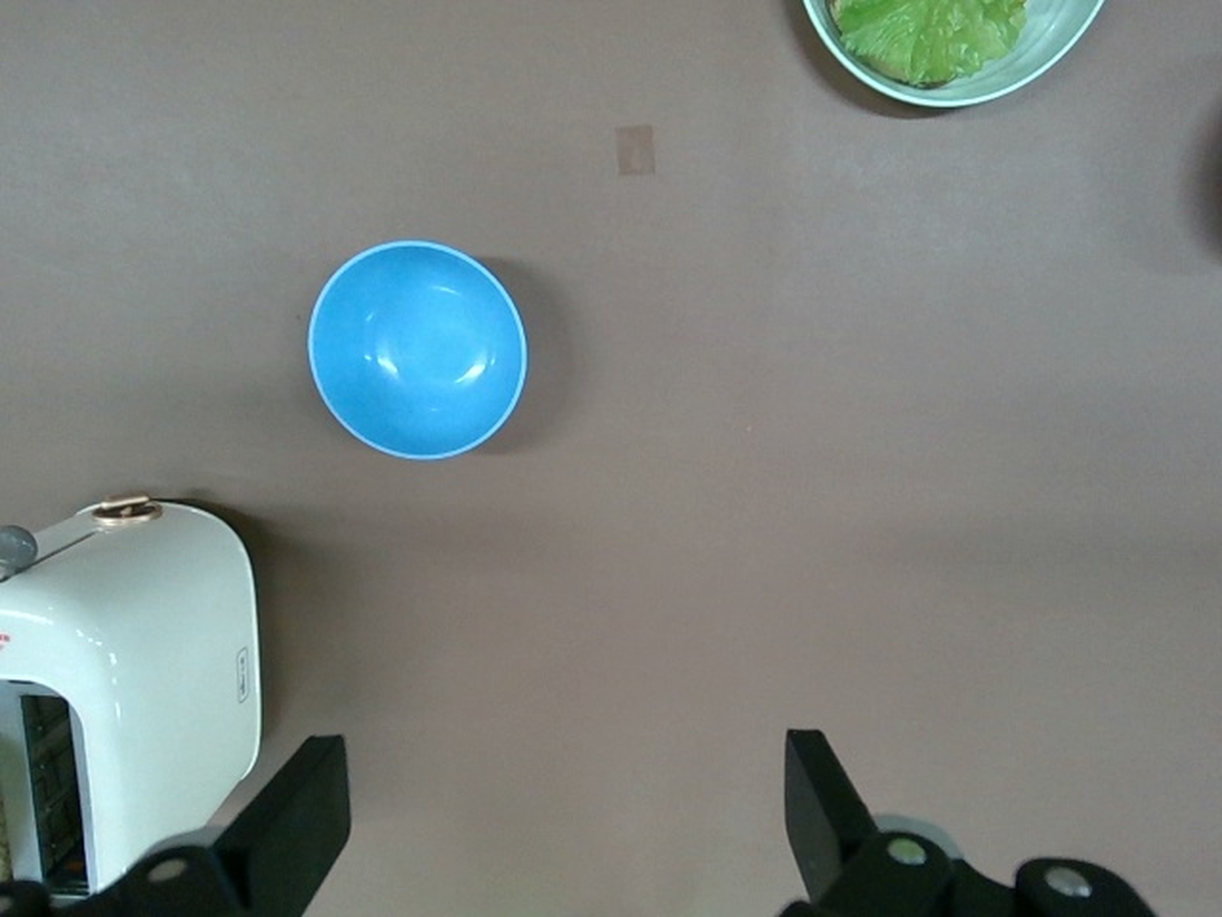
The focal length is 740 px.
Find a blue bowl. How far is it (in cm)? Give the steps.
Pixel: (417, 339)
Endpoints: (337, 271), (495, 429)
Span in pixels = sqrt((495 - 337)^2 + (429 - 271)^2) = 223 px
True span ≈ 13.5 cm
Distance = focal length * true span / span in pixels = 740 * 13.5 / 223 = 44.8 cm
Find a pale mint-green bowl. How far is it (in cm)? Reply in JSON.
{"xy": [1041, 39], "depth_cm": 45.6}
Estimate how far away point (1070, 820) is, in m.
0.608
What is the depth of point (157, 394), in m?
0.516
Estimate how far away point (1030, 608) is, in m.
0.561
